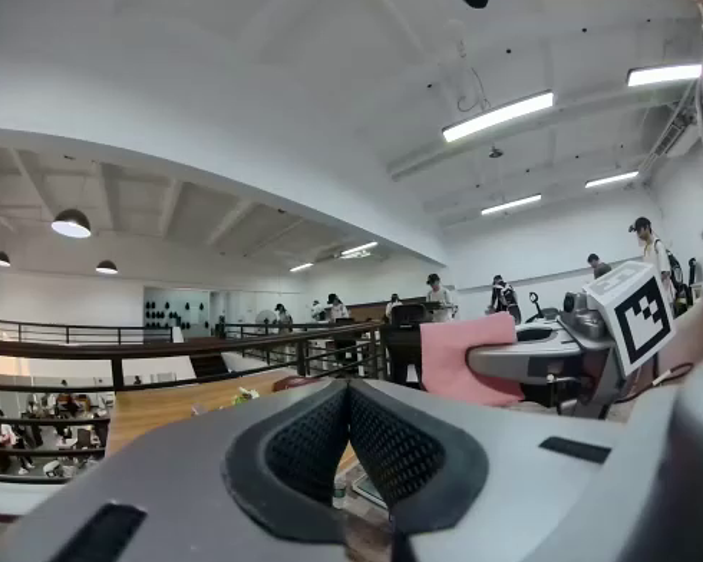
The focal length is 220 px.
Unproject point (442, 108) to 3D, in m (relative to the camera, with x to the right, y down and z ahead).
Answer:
(1.179, -2.205, 2.203)

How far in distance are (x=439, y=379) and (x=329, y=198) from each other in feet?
7.17

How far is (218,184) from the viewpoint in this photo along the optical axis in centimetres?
134.2

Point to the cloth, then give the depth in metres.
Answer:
[462, 360], 0.200 metres

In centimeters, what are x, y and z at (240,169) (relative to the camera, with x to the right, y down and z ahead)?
(-82.7, -82.9, 139.4)

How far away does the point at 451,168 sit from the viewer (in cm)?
329.7

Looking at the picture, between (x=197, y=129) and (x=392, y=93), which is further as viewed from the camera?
(x=392, y=93)

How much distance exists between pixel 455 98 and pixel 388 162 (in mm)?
1423

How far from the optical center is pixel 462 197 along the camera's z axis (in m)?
4.12

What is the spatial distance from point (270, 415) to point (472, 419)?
0.223ft

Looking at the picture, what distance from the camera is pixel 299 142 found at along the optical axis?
76.13 inches

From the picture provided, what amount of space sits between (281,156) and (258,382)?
1819mm

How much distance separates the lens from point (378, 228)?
9.170 ft

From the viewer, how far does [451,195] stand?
13.437ft

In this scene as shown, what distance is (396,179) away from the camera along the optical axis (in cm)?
343.6

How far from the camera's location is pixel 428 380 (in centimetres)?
21.6

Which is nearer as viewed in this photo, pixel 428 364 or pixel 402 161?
pixel 428 364

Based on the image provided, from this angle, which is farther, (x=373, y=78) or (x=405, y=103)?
(x=405, y=103)
